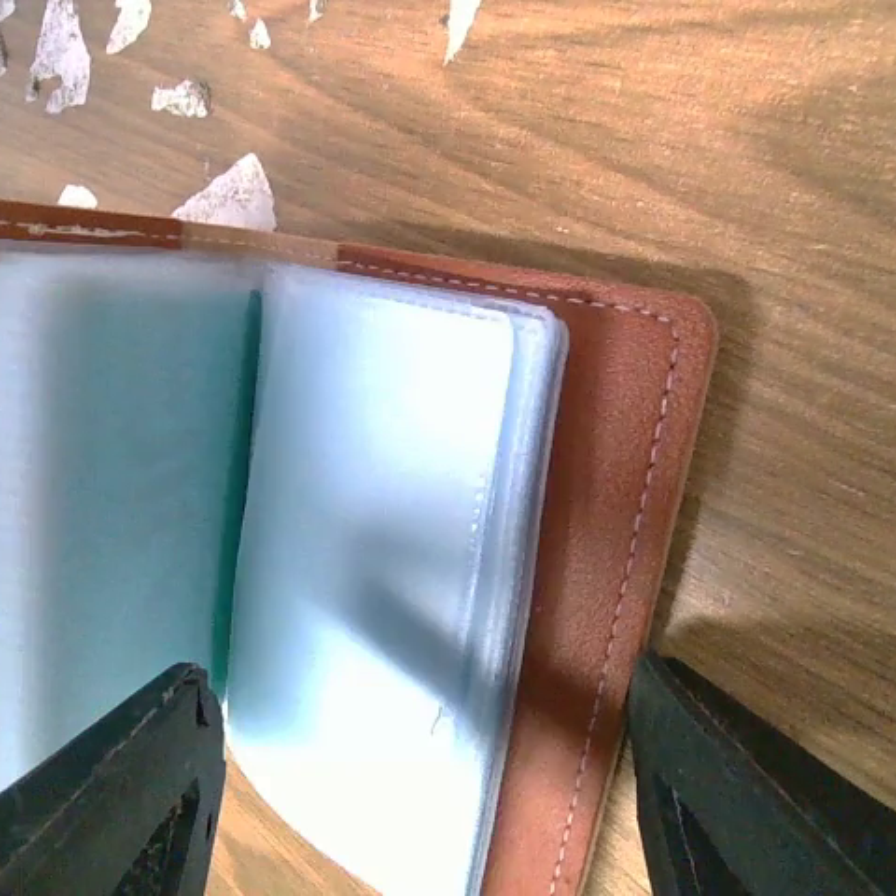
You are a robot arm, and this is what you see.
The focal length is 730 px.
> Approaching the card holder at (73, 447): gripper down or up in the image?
up
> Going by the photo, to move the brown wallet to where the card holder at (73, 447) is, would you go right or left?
left
